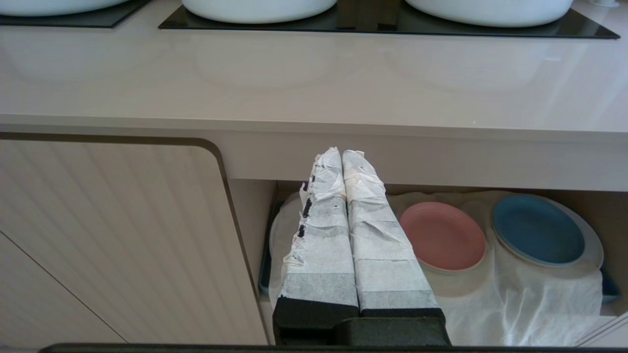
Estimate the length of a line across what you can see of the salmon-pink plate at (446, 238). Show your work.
True size: about 18.0 cm
Opposite edges: (429, 201), (462, 270)
Apparent size = sqrt((462 - 429)^2 + (270 - 201)^2) = 76 px
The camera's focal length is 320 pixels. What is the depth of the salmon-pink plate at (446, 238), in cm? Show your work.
Distance from the camera = focal length * true size / apparent size = 320 * 18.0 / 76 = 75.8 cm
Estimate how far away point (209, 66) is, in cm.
45.5
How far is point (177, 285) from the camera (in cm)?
62.8
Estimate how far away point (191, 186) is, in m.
0.432
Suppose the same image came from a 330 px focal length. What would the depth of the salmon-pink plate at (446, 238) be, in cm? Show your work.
Distance from the camera = focal length * true size / apparent size = 330 * 18.0 / 76 = 78.2 cm
